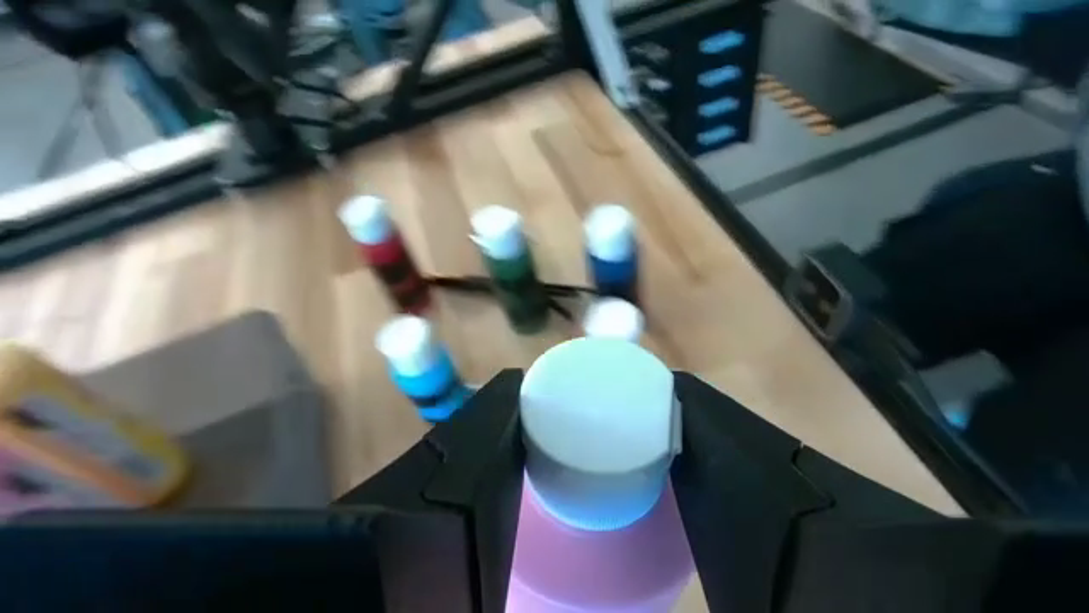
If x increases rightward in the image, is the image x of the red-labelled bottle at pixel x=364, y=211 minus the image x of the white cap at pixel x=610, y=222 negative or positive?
negative
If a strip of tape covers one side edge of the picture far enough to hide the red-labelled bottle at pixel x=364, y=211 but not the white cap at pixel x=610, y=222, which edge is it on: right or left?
left
